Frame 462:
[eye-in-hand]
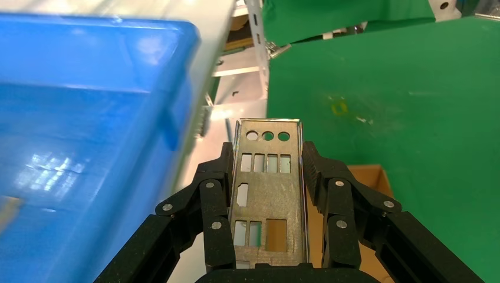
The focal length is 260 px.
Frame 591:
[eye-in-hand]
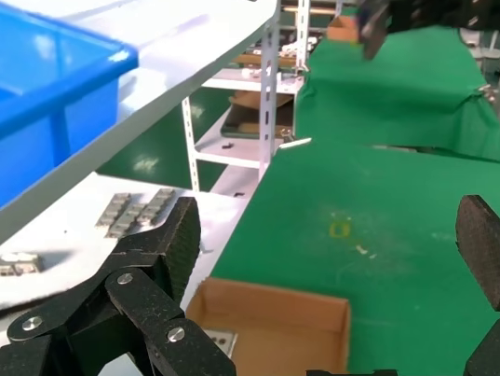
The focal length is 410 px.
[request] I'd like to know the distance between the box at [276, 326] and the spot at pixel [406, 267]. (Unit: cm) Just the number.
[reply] 22.2
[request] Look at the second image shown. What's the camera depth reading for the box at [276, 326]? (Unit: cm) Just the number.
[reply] 50.9
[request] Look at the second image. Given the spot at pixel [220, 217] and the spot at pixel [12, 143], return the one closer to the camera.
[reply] spot at pixel [12, 143]
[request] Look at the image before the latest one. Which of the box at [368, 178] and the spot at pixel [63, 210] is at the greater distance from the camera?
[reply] box at [368, 178]
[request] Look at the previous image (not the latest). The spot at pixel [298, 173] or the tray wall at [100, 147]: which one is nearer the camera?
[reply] spot at pixel [298, 173]
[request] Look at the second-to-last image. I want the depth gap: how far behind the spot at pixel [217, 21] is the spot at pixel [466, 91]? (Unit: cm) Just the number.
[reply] 21.1
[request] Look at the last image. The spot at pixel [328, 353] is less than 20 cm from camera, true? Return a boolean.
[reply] False
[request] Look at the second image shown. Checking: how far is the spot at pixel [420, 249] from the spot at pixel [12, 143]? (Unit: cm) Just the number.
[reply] 55.9
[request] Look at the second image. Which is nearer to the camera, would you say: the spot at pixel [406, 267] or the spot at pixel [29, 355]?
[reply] spot at pixel [29, 355]
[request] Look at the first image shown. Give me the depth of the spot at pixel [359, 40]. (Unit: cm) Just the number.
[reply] 73.9
